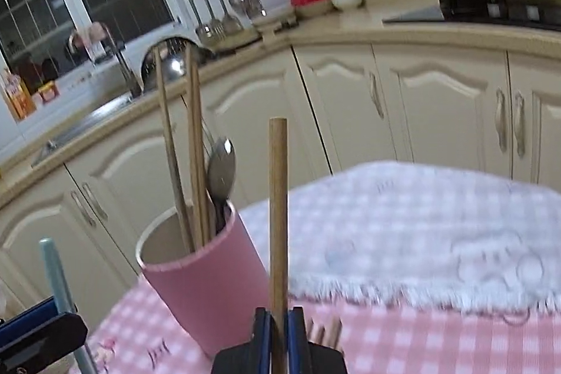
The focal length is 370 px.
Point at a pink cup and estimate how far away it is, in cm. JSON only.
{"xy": [212, 288], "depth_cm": 23.5}
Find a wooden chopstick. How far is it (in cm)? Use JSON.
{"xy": [277, 126], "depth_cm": 11.7}
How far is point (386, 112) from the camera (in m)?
0.979
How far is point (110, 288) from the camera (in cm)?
118.5
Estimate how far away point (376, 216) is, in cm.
36.2
